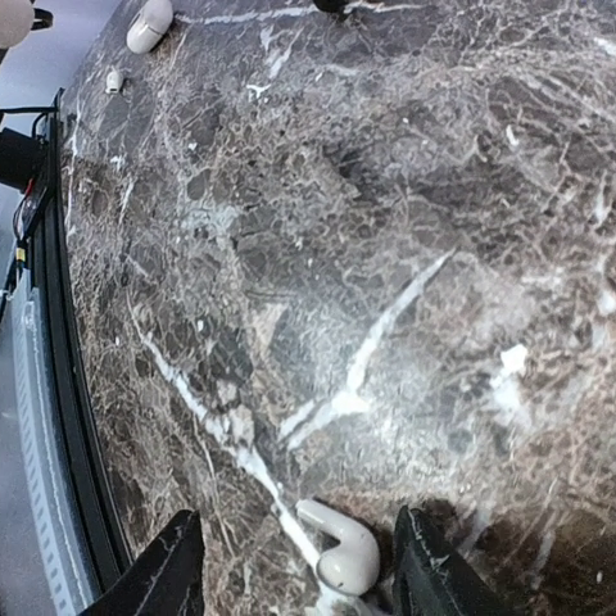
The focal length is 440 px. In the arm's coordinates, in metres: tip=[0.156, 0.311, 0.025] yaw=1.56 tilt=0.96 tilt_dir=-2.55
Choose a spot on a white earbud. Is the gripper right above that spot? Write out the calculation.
White earbud: pixel (348, 567)
Where the gripper would land: (337, 522)
Error right in the image ≈ 0.009 m
Error up in the image ≈ -0.010 m
Image right, in the arm's axes = (cos(yaw), sin(yaw)) = (cos(1.56), sin(1.56)) = (0.011, 1.000)
Image up, in the arm's axes = (-sin(yaw), cos(yaw)) = (-1.000, 0.011)
Move = error right × image right + error up × image up = 0.009 × (0.011, 1.000) + (-0.010) × (-1.000, 0.011) = (0.010, 0.009) m
New position = tip + move = (0.156, 0.311) + (0.010, 0.009) = (0.166, 0.320) m
Length of the move = √(0.010² + 0.009²) = 0.013 m
Lined up (within 0.02 m)? 0.013 < 0.02, so yes
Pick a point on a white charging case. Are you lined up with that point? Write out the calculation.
White charging case: pixel (153, 19)
Where the gripper would land: (337, 522)
Error right in the image ≈ -0.139 m
Error up in the image ≈ 0.310 m
Image right, in the arm's axes = (cos(yaw), sin(yaw)) = (cos(1.56), sin(1.56)) = (0.011, 1.000)
Image up, in the arm's axes = (-sin(yaw), cos(yaw)) = (-1.000, 0.011)
Move = error right × image right + error up × image up = -0.139 × (0.011, 1.000) + 0.310 × (-1.000, 0.011) = (-0.312, -0.136) m
New position = tip + move = (0.156, 0.311) + (-0.312, -0.136) = (-0.156, 0.175) m
Length of the move = √((-0.312)² + (-0.136)²) = 0.340 m
Lined up (within 0.02 m)? 0.340 ≥ 0.02, so no
